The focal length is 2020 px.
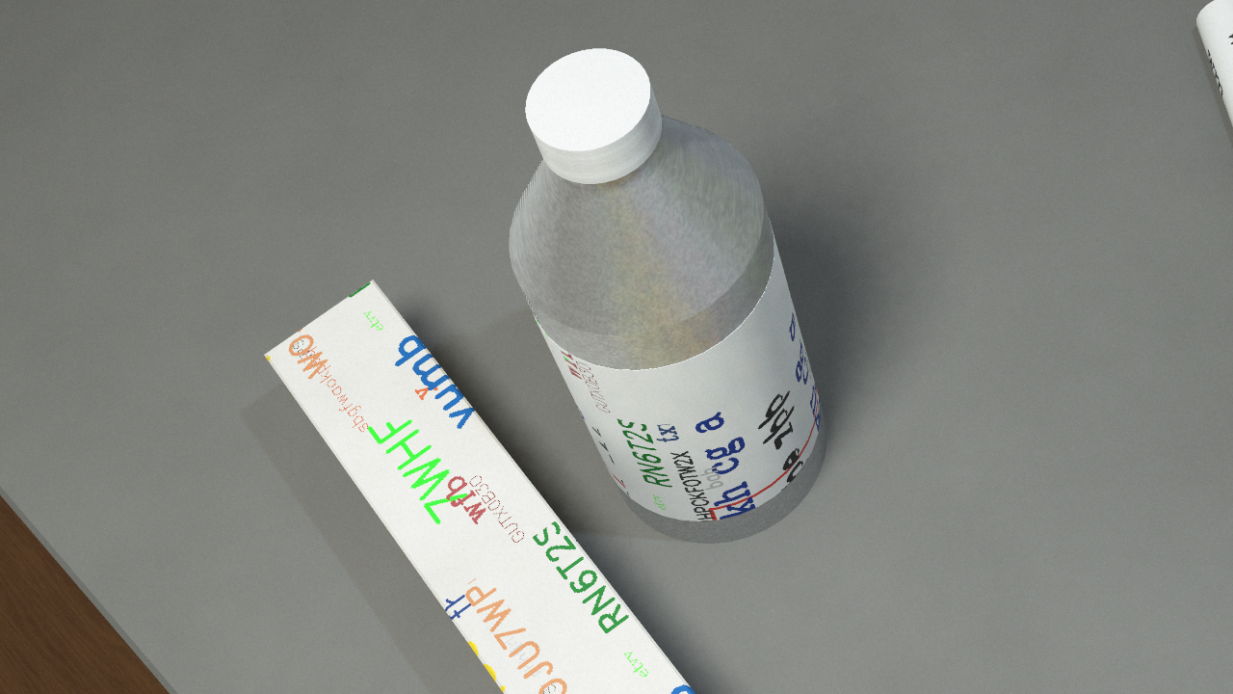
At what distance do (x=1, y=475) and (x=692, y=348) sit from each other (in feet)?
0.91

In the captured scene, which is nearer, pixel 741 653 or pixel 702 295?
pixel 702 295

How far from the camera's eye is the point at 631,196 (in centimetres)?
48.0

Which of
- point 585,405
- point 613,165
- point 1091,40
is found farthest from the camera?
point 1091,40

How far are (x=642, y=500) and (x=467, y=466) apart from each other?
52 millimetres

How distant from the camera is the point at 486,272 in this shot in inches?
26.14

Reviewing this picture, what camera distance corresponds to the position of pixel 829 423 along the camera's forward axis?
0.61 m

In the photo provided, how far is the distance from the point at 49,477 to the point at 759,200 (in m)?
0.28

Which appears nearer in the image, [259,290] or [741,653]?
[741,653]

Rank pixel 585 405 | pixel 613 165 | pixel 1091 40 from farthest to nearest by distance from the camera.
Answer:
pixel 1091 40 > pixel 585 405 > pixel 613 165

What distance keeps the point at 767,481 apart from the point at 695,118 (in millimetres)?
157

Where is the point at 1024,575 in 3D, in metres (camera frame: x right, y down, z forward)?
(0.115, 0.064, 0.567)

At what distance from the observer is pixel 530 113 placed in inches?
18.58

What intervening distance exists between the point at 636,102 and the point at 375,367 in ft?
0.54

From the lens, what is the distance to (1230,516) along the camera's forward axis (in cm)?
56.2

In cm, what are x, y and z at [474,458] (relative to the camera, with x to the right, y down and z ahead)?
(-4.0, 3.2, 57.4)

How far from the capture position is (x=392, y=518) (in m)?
0.57

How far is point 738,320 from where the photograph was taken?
0.51 metres

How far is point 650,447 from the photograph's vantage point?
1.792ft

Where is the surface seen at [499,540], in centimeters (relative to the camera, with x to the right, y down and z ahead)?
(-3.2, 5.3, 55.9)

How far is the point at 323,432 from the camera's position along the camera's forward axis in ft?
1.94

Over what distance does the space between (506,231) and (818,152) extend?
10.6 centimetres
